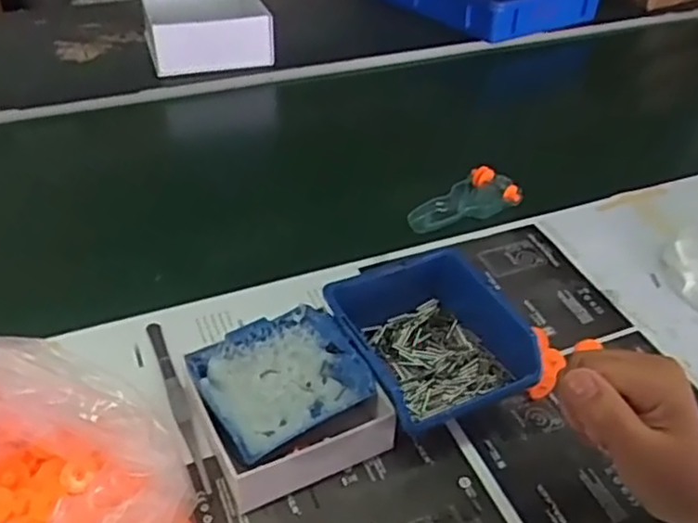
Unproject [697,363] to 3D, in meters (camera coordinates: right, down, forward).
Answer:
(0.264, 0.078, 0.522)

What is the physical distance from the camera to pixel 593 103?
3.867ft

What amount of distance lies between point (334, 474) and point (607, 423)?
18.0cm

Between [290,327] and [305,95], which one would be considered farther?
[305,95]

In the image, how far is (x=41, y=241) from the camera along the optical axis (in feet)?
3.338

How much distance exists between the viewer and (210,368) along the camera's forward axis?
1.500 ft

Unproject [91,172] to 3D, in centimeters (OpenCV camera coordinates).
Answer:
(-35.4, -12.3, 97.1)

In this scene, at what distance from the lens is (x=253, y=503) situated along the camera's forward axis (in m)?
0.431

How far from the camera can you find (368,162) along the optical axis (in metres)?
1.164

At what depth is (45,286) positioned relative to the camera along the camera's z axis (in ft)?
3.490

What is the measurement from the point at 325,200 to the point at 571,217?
593mm

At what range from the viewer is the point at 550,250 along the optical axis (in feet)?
2.043

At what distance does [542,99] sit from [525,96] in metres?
0.035

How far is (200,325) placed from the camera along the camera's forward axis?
0.546 metres

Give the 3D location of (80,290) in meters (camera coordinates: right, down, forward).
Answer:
(-0.416, 0.045, 1.095)

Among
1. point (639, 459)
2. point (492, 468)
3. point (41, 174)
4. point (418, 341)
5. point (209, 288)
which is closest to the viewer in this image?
point (639, 459)

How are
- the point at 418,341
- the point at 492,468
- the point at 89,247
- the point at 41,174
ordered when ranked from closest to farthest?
the point at 492,468, the point at 418,341, the point at 41,174, the point at 89,247

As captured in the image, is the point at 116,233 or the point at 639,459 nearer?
the point at 639,459

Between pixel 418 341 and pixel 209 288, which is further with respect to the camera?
pixel 209 288

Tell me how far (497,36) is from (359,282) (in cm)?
61.7

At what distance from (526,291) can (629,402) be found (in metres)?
0.233

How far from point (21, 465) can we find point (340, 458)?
195mm

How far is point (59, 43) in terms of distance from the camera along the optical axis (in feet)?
3.322
